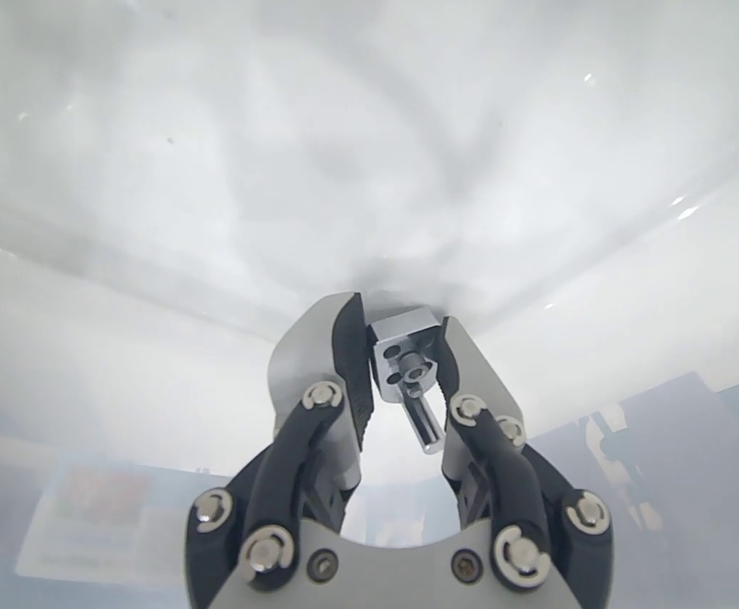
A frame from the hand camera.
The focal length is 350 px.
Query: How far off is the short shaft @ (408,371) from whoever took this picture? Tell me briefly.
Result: It's 0.136 m away.
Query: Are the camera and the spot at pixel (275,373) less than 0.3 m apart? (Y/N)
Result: Y
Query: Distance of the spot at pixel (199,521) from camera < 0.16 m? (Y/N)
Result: Y
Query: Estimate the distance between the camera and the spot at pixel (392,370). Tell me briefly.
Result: About 0.139 m from the camera.
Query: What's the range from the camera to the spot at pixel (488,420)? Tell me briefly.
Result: It's about 0.085 m away.
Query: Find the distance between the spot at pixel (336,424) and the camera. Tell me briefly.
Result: Approximately 0.090 m.
